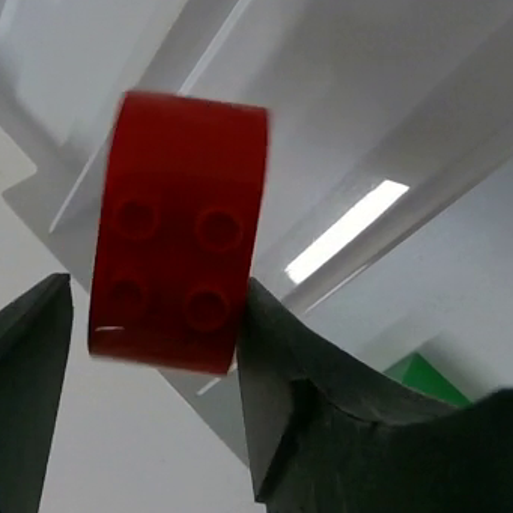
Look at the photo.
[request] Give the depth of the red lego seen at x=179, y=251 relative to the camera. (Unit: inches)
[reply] 4.9 in
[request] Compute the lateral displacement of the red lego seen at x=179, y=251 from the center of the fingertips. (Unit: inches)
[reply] 0.3 in to the right
